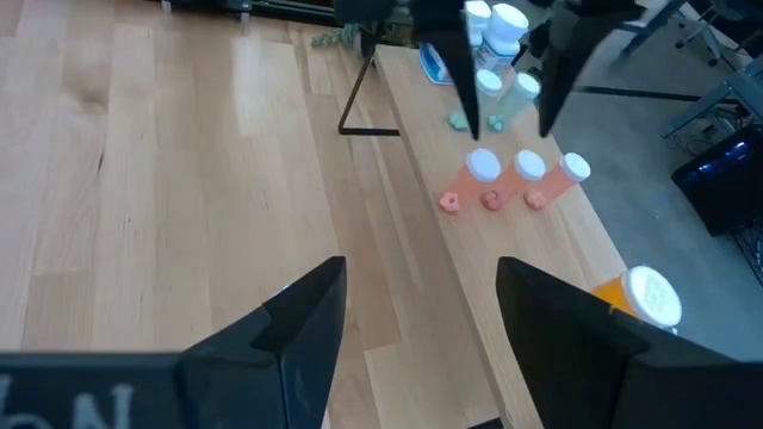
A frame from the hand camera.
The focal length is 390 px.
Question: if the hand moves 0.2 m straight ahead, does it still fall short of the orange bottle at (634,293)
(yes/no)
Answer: no

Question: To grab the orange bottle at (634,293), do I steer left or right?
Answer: right

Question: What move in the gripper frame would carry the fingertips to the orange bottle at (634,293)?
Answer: right 0.170 m, down 0.095 m, forward 0.136 m

